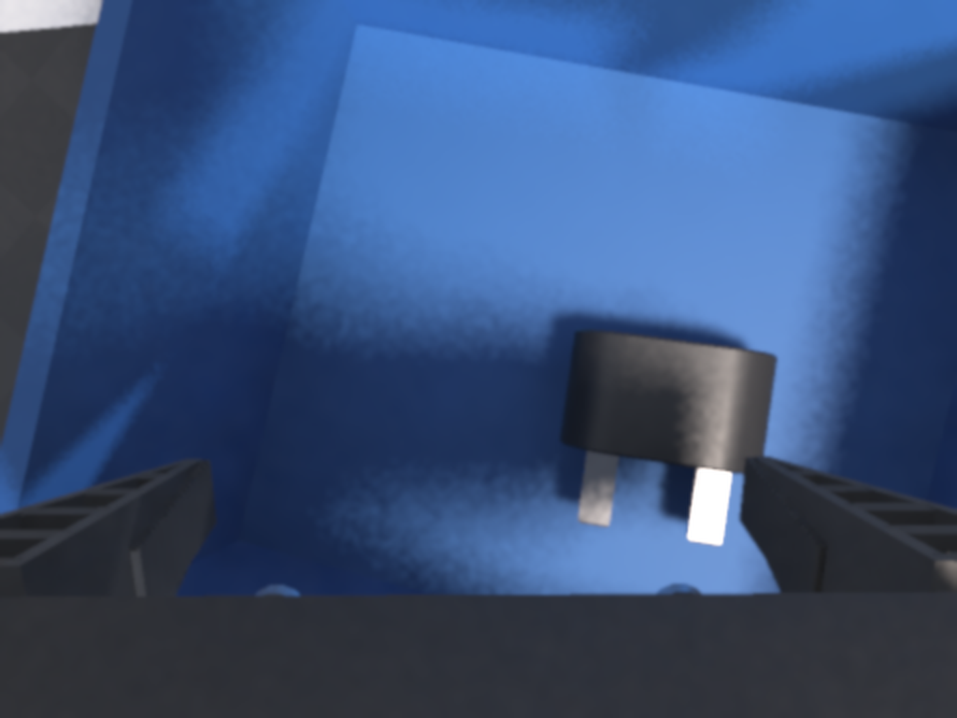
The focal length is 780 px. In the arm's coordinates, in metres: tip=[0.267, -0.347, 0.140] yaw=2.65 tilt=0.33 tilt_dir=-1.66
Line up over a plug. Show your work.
Plug: pixel (666, 416)
Going straight down, the gripper lands at: (510, 453)
Offset right in the picture ≈ 0.032 m
Offset up in the picture ≈ 0.009 m
Picture right, in the arm's axes = (cos(yaw), sin(yaw)) = (cos(2.65), sin(2.65)) = (-0.882, 0.472)
Picture up, in the arm's axes = (-sin(yaw), cos(yaw)) = (-0.472, -0.882)
Move = offset right × picture right + offset up × picture up = 0.032 × (-0.882, 0.472) + 0.009 × (-0.472, -0.882) = (-0.032, 0.007) m
Target = tip + move = (0.267, -0.347) + (-0.032, 0.007) = (0.235, -0.340) m
Distance to move = √((-0.032)² + 0.007²) = 0.033 m
Lined up before moving (within 0.02 m)? 0.033 ≥ 0.02, so no
